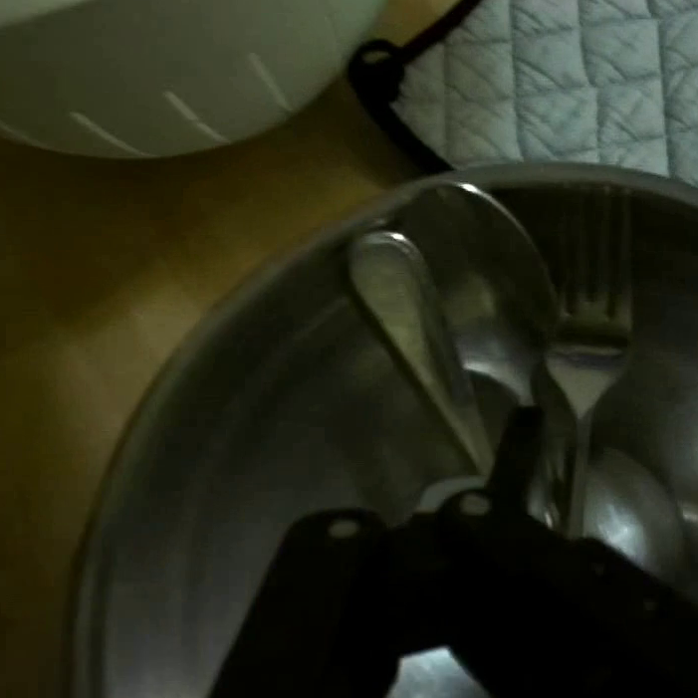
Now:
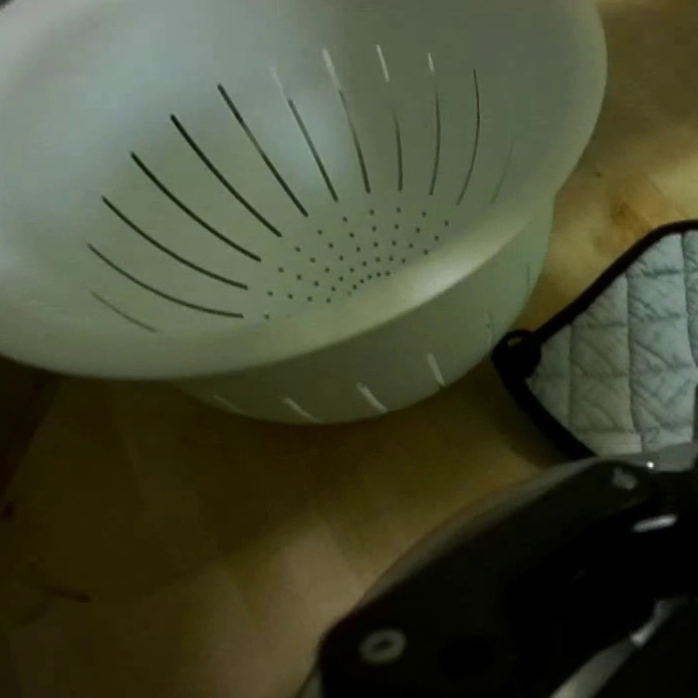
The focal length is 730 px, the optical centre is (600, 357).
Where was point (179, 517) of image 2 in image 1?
[7, 284]
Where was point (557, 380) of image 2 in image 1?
[430, 106]
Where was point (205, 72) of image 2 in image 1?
out of view
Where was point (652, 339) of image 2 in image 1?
[540, 55]
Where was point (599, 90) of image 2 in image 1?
out of view
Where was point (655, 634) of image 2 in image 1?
on the gripper
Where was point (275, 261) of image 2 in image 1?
out of view
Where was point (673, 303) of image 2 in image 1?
[563, 13]
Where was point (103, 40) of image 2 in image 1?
out of view
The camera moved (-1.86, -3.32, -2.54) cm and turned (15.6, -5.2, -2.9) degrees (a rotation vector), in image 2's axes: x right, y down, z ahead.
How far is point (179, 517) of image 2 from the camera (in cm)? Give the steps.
Same point in image 1: (7, 284)
Lens distortion: small
With the camera's turn undone = (7, 284) rotated by (-15.6, 5.2, 2.9) degrees = (107, 456)
Shift in x = 107 − 179 = -72 px
Pixels from centre = 107 − 600 = -493 px
Depth = (focal length × move right − pixels from centre × move ahead) ÷ shift = (730 × (-1.86) − (-493) × (-2.54)) ÷ (-72) = (-1357.8 − 1252.22) ÷ (-72) = -2610.02 ÷ (-72) = 36.3 cm
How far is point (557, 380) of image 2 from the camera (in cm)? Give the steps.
Same point in image 1: (430, 106)
Lens distortion: small
With the camera's turn undone = (430, 106) rotated by (-15.6, 5.2, 2.9) degrees = (513, 310)
Shift in y = 310 − 380 = -70 px
Pixels from centre = 310 − 357 = -47 px
Depth = (focal length × move down − pixels from centre × move ahead) ÷ shift = (730 × (-3.32) − (-47) × (-2.54)) ÷ (-70) = (-2423.6 − 119.38) ÷ (-70) = -2542.98 ÷ (-70) = 36.3 cm
